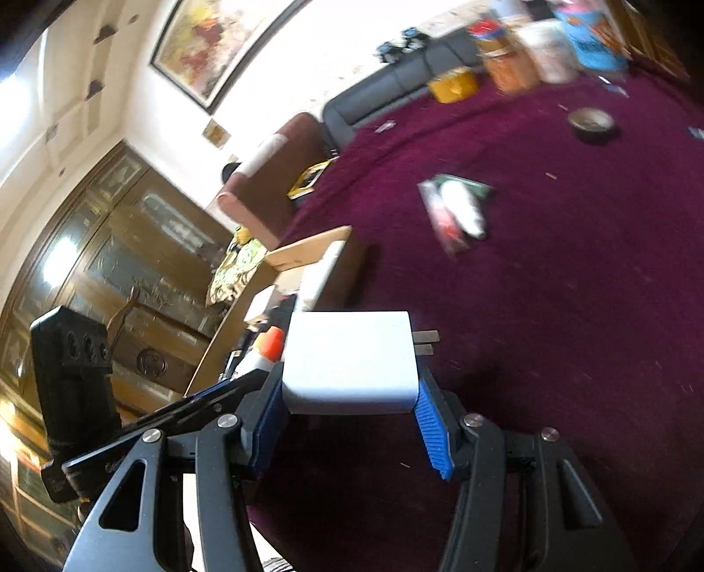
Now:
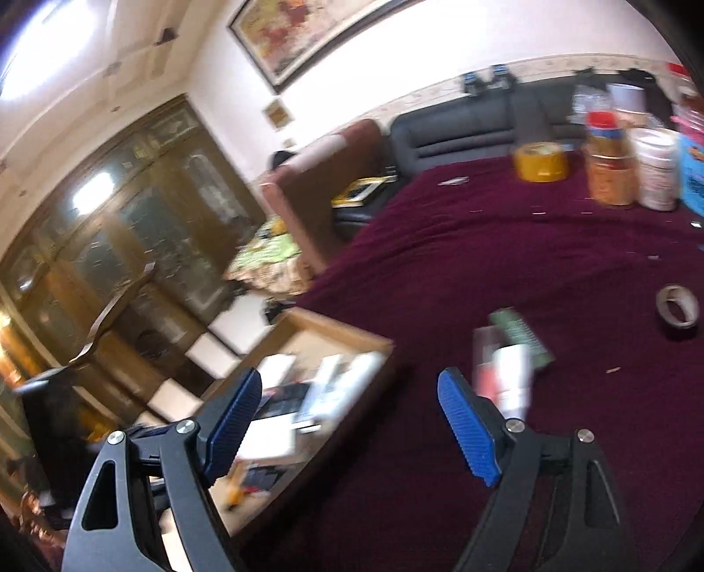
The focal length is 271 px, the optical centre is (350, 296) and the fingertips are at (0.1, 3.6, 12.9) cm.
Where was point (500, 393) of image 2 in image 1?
[455, 218]
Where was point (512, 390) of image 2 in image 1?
[462, 210]
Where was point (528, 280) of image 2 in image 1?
[456, 156]
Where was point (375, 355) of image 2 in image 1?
[337, 243]
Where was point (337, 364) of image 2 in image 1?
[312, 267]
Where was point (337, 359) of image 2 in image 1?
[312, 266]
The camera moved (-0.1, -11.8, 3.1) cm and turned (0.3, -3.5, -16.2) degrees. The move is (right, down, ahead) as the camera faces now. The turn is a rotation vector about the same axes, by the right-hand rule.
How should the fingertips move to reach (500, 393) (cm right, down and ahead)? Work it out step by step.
Same point in image 1: (455, 218)
Lens distortion: too large to triangulate
Depth ≈ 18.3 cm
Right of the camera ≈ 12.1 cm
Down from the camera ≈ 7.8 cm
From the fingertips = (right, down, depth) - fingertips = (12.1, 7.8, 18.3) - (0.1, 3.6, 12.9) = (12.0, 4.2, 5.4) cm
Would the fingertips close on that exact spot? no
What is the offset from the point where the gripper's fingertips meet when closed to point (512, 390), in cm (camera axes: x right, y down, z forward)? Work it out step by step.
Same point in image 1: (462, 210)
Lens distortion: too large to triangulate
Depth ≈ 17.8 cm
Right of the camera ≈ 12.9 cm
Down from the camera ≈ 7.5 cm
From the fingertips = (right, down, depth) - fingertips = (12.9, 7.5, 17.8) - (0.1, 3.6, 12.9) = (12.8, 3.9, 4.9) cm
Would the fingertips close on that exact spot? no
